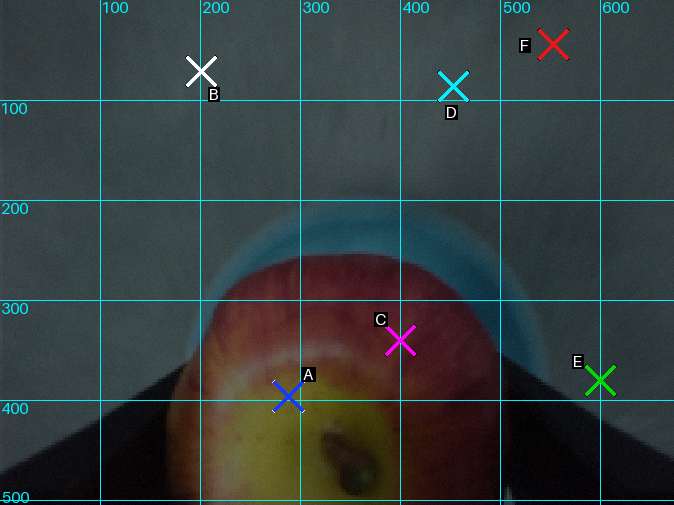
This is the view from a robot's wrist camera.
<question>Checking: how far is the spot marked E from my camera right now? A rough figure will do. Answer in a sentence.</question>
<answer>The spot marked E sits about 22 centimetres away.</answer>
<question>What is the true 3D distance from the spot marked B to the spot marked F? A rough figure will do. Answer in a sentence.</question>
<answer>I get 18 centimetres.</answer>
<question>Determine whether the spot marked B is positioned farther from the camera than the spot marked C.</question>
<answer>Yep.</answer>
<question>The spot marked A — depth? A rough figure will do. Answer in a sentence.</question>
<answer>The camera is 8 centimetres from the spot marked A.</answer>
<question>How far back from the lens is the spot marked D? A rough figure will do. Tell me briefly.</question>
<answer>Depth: 25 centimetres.</answer>
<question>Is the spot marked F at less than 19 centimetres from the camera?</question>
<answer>Nope.</answer>
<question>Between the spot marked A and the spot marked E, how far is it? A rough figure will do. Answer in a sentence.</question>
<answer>The distance is about 19 centimetres.</answer>
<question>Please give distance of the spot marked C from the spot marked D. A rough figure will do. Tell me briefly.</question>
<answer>Straight line: 20 centimetres.</answer>
